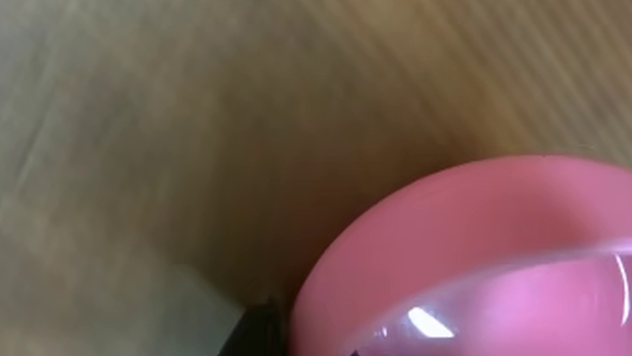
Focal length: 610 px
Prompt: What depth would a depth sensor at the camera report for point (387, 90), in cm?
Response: Point (387, 90) sits about 9.9 cm away.

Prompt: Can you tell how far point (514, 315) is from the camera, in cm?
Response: It's 10.7 cm away.

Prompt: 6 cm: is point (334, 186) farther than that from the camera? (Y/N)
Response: Y

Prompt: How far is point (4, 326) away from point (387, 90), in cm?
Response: ~7.1 cm

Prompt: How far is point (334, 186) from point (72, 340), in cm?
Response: 4.9 cm

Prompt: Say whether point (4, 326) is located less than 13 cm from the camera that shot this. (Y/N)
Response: Y

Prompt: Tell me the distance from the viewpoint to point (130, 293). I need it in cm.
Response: It's roughly 9.8 cm from the lens.

